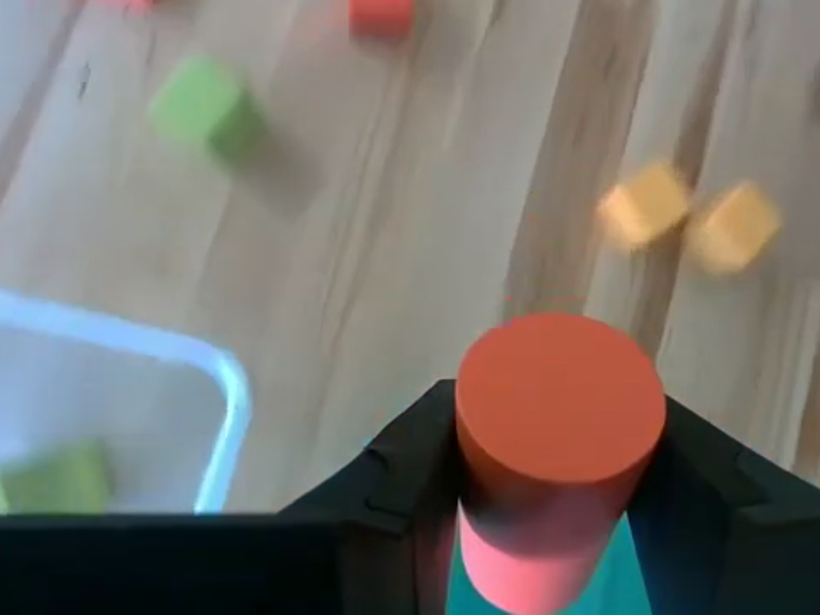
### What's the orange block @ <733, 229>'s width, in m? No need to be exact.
Roughly 0.05 meters

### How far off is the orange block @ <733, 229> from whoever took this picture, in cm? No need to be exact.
Roughly 27 centimeters

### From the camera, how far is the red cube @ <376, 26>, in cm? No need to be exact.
Roughly 27 centimeters

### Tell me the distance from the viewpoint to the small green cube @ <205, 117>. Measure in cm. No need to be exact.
Roughly 23 centimeters

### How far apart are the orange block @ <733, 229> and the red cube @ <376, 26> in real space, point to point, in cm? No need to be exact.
Roughly 20 centimeters

